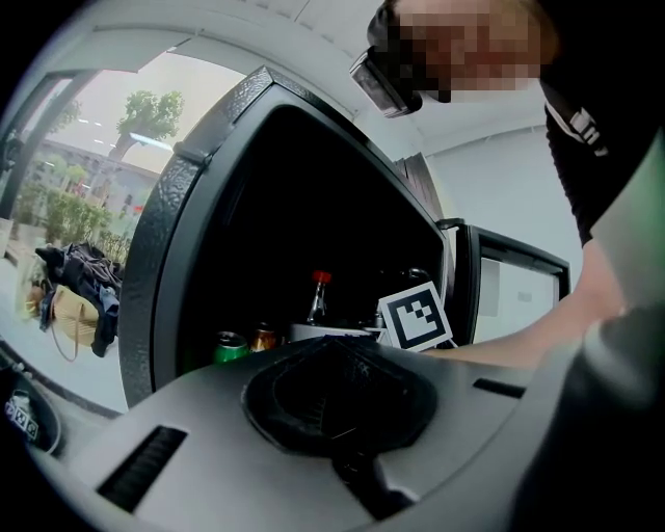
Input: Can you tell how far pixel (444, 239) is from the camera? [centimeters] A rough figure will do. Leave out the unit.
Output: 25
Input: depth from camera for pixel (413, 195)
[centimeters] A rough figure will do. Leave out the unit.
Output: 18
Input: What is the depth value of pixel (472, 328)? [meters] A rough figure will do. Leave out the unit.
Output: 0.20
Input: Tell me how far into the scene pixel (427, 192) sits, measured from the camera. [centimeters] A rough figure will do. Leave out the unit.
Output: 67
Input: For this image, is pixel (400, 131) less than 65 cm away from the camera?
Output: No
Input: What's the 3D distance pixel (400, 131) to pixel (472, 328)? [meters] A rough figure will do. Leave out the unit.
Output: 1.93
